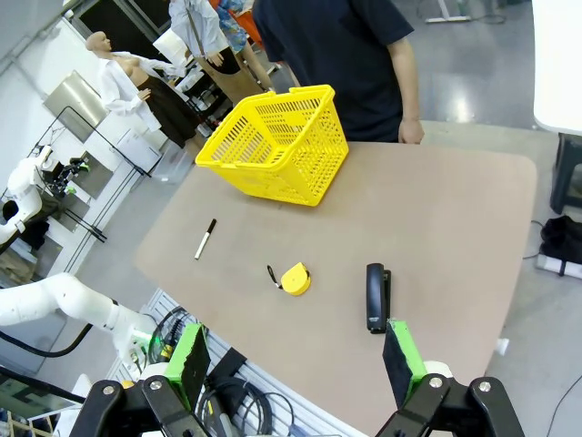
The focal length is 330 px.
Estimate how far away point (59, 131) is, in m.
3.400
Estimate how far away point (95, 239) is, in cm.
412.6
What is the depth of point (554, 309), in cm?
106.6
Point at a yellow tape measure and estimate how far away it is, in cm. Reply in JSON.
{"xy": [296, 281], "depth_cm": 66.6}
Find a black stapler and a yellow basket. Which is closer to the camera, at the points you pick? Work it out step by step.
Black stapler: at (378, 278), depth ≈ 53.8 cm
Yellow basket: at (259, 143), depth ≈ 97.3 cm
Compare the depths: 53.8 < 97.3
Answer: black stapler
